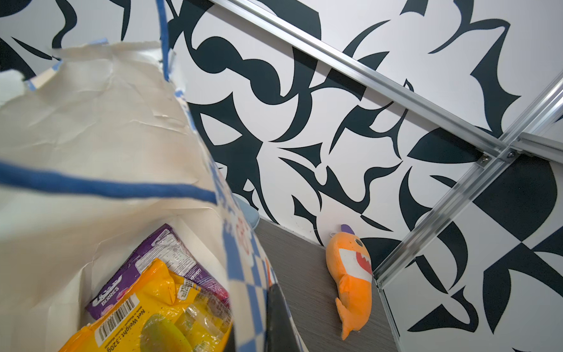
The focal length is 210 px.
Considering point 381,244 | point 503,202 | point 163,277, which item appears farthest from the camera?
point 381,244

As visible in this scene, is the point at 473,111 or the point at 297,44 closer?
the point at 297,44

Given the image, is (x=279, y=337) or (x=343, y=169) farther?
(x=343, y=169)

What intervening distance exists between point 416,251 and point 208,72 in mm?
700

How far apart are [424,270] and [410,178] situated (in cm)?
22.6

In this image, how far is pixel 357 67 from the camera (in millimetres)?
443

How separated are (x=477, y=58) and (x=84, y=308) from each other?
73.1 centimetres

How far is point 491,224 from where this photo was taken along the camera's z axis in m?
0.47

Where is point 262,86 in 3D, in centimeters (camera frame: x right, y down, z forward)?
(-4.6, -19.8, 49.8)

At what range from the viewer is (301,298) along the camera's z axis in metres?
0.45

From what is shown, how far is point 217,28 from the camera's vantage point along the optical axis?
1.500ft

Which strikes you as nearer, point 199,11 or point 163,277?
point 163,277

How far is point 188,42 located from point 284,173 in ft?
1.21

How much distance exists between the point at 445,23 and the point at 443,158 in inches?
10.67

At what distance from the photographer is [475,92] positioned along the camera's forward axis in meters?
0.46

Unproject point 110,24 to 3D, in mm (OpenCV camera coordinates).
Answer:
(-375, -310, 450)

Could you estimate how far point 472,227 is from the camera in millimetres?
505

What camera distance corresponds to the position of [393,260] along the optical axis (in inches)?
25.22

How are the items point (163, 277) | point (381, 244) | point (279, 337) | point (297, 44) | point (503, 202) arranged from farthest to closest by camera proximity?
point (381, 244) → point (503, 202) → point (297, 44) → point (163, 277) → point (279, 337)

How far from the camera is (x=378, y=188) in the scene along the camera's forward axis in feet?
1.89

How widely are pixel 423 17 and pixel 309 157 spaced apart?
0.34 metres

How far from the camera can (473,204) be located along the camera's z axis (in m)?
0.52

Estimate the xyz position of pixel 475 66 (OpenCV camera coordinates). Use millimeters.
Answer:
(395, -208, 445)
